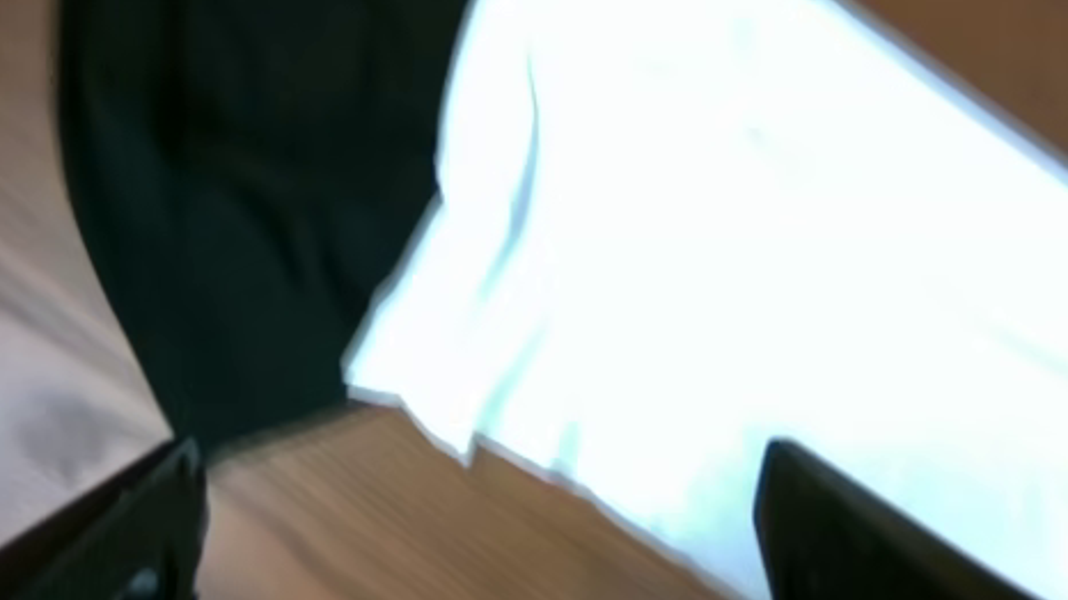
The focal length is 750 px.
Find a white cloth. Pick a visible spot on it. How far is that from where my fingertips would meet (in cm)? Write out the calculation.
Where the fingertips would meet: pixel (479, 475), depth ≈ 9.5 cm
White cloth: pixel (752, 248), depth ≈ 40.3 cm
Forward = object depth - fingertip depth = 40.3 - 9.5 = 30.8 cm
Right of the fingertips ≈ 14.5 cm
Down from the fingertips ≈ -1.4 cm
Straight-line distance = sqrt(forward^2 + right^2 + down^2) = sqrt(30.8^2 + 14.5^2 + (-1.4)^2) = 34.1 cm
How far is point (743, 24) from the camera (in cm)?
40.8
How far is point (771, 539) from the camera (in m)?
0.091
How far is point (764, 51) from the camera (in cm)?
40.8
